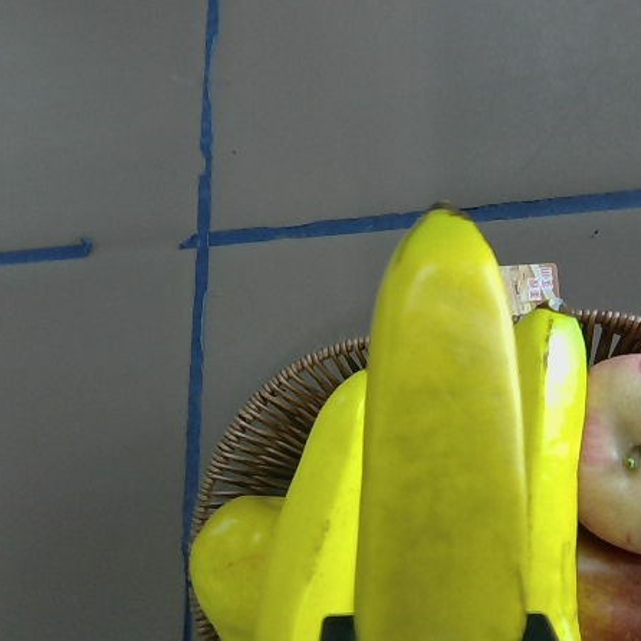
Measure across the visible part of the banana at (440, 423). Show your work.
Real span ≈ 2.7 cm
Edge pixels: (367, 423), (520, 423)
Apparent span = 520 - 367 = 153 px
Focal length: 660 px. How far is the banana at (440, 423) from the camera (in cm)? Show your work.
Depth = focal length × real span / apparent span = 660 × 2.7 / 153 = 11.6 cm
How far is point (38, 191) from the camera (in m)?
0.484
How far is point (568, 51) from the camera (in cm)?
38.7
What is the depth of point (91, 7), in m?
0.500
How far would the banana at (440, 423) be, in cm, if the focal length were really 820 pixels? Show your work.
Depth = focal length × real span / apparent span = 820 × 2.7 / 153 = 14.5 cm
